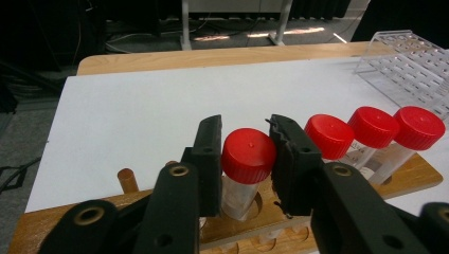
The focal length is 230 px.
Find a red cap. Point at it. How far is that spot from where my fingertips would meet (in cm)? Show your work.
Where the fingertips would meet: pixel (244, 142), depth ≈ 11.4 cm
Red cap: pixel (248, 156), depth ≈ 8.7 cm
Forward = object depth − fingertip depth = 8.7 − 11.4 = -2.7 cm
Right of the fingertips ≈ -0.1 cm
Down from the fingertips ≈ 0.3 cm
Straight-line distance = √(forward² + right² + down²) = √((-2.7)² + (-0.1)² + 0.3²) = 2.7 cm
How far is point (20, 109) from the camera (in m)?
1.110
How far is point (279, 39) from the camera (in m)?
1.792
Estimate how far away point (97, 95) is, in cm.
30.1
